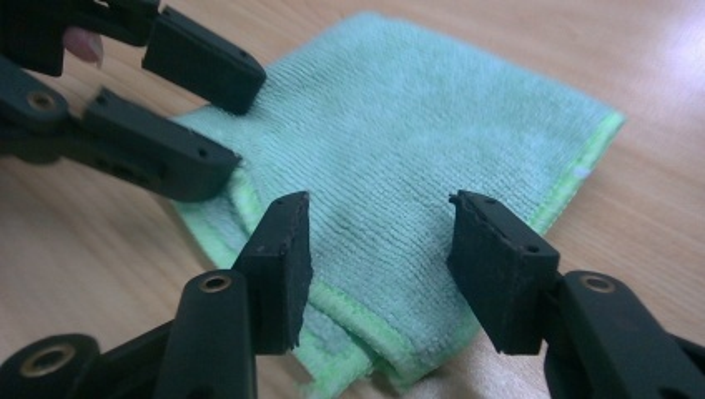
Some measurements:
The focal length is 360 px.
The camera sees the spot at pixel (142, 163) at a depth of ten centimetres.
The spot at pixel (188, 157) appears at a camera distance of ten centimetres.
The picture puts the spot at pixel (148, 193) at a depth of fourteen centimetres.
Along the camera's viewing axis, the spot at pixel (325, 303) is nine centimetres out.
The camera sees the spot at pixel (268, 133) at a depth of thirteen centimetres.
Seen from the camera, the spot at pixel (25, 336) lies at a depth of eleven centimetres.
